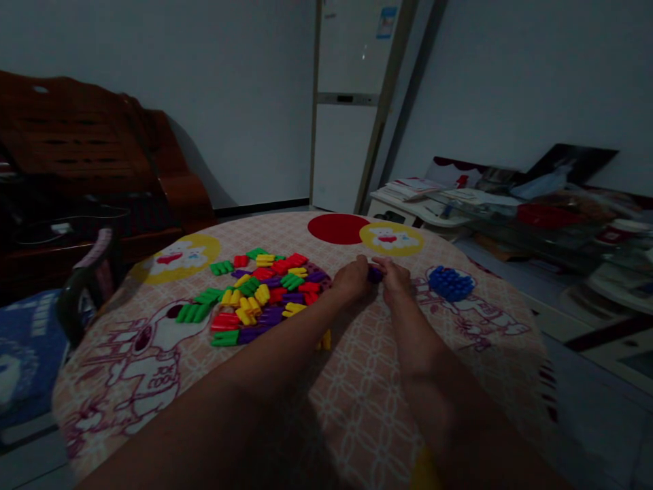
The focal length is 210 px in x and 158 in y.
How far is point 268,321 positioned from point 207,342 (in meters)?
0.100

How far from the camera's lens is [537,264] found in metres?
1.114

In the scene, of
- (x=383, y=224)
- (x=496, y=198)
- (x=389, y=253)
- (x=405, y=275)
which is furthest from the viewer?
(x=496, y=198)

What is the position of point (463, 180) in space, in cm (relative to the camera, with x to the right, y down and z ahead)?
(76.7, -47.6, 121.3)

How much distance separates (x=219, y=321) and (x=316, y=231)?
41.7 centimetres

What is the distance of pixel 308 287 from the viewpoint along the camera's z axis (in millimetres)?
432

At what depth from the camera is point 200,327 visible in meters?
0.359

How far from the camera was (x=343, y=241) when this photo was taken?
0.635 metres

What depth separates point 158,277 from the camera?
467 mm

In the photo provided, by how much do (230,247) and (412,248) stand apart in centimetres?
50.5

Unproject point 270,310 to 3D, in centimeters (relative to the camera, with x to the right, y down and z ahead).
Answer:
(-10.3, 15.8, 38.4)

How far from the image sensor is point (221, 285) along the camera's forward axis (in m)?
0.449

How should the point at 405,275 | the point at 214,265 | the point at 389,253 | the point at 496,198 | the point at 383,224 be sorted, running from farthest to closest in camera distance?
the point at 496,198, the point at 383,224, the point at 389,253, the point at 214,265, the point at 405,275

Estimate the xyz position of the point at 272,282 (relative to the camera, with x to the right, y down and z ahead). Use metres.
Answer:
(-0.111, 0.101, 0.433)

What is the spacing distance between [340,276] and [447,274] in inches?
10.04

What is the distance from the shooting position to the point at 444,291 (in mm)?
443

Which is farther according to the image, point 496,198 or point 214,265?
point 496,198

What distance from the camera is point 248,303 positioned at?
37.6cm

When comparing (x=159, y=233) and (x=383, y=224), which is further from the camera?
(x=159, y=233)

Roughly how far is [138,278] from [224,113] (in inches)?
72.36

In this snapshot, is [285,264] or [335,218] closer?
[285,264]

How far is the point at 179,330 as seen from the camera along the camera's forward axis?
353 millimetres

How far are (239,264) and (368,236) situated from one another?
386mm
